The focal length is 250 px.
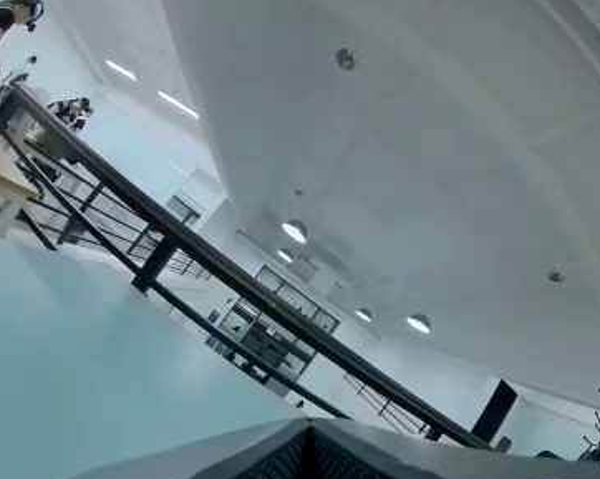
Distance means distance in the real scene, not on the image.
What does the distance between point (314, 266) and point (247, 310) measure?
2.493m

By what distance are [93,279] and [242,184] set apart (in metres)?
4.415

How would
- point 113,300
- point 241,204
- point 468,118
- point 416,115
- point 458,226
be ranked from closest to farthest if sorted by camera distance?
point 113,300
point 468,118
point 416,115
point 458,226
point 241,204

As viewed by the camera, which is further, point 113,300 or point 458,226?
point 458,226

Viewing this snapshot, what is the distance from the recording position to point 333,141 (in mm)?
3449

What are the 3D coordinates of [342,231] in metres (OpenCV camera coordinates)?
(0.829, -0.174, 4.932)

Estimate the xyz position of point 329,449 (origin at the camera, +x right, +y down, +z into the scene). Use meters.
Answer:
(0.012, 0.089, 0.083)

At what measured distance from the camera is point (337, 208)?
450.4cm

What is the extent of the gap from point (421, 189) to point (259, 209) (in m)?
3.972

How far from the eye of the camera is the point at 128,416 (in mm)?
245

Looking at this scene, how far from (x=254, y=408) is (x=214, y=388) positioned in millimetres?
118

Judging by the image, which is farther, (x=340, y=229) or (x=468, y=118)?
(x=340, y=229)

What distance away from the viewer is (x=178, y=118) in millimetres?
4923

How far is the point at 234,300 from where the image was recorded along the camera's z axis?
724.8 cm

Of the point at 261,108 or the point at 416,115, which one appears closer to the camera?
the point at 416,115

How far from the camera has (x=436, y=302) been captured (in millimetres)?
4297

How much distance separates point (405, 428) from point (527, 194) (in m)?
5.085

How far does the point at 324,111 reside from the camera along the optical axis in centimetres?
317.2

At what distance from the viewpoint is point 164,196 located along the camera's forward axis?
4.897 metres

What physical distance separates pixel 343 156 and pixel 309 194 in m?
1.270

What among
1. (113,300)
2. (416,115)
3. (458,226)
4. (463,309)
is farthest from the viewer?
(463,309)

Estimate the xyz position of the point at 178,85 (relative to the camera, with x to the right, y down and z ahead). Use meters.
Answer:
(-2.191, -2.859, 4.140)

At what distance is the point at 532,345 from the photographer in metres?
2.965
